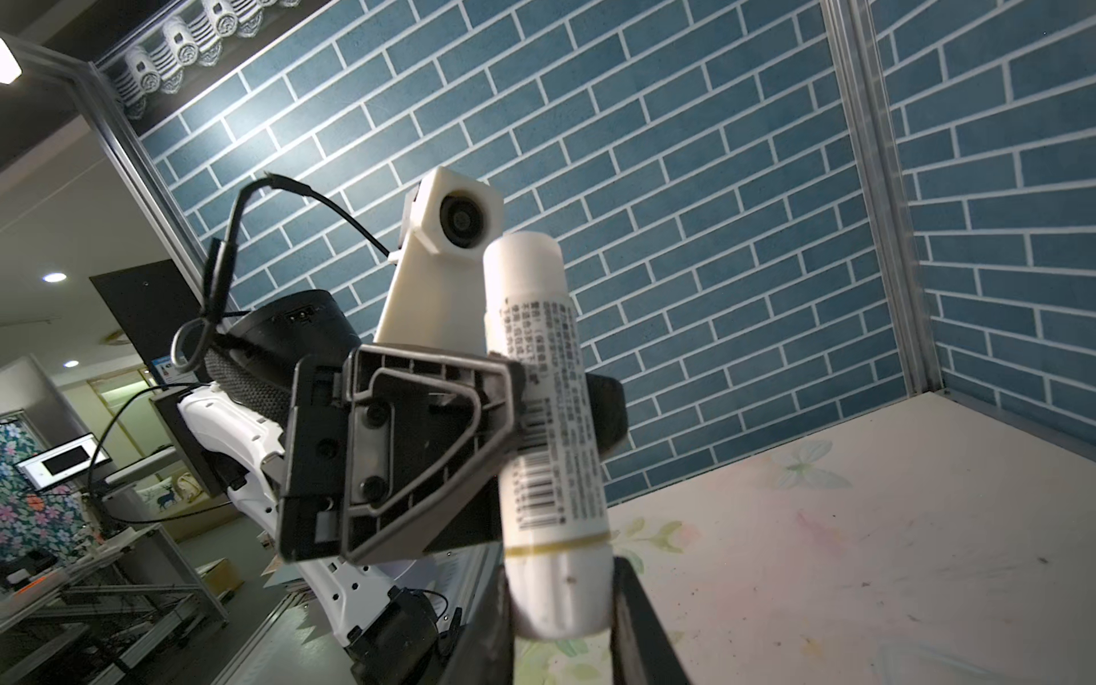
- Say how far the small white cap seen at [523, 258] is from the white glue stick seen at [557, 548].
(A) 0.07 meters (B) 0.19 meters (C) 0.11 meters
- A
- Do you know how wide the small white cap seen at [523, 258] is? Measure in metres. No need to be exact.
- 0.02 meters
